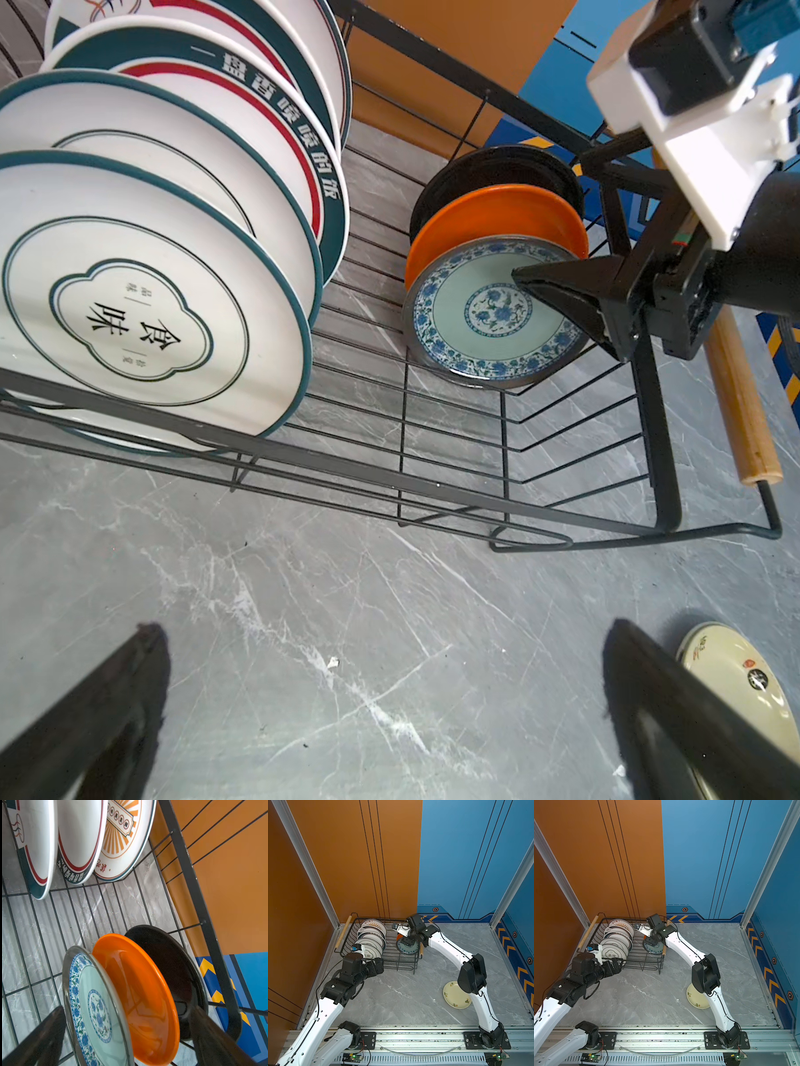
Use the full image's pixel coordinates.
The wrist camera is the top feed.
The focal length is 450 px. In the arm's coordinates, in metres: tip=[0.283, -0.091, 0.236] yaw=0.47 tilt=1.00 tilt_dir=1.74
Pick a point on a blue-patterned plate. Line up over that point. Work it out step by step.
Blue-patterned plate: at (485, 312)
Going straight down, the gripper lands at: (232, 641)
Gap right in the image ~ 0.157 m
Gap up in the image ~ 0.224 m
Image right, in the arm's axes = (cos(yaw), sin(yaw)) = (cos(0.47), sin(0.47)) = (0.892, 0.453)
Image up, in the arm's axes = (-sin(yaw), cos(yaw)) = (-0.453, 0.892)
Move = gap right * image right + gap up * image up = 0.157 * (0.892, 0.453) + 0.224 * (-0.453, 0.892) = (0.039, 0.271) m
New position = tip + move = (0.283, -0.091) + (0.039, 0.271) = (0.322, 0.180) m
Distance to move = sqrt(0.039**2 + 0.271**2) = 0.274 m
Lined up already (within 0.02 m)? 0.274 >= 0.02, so no
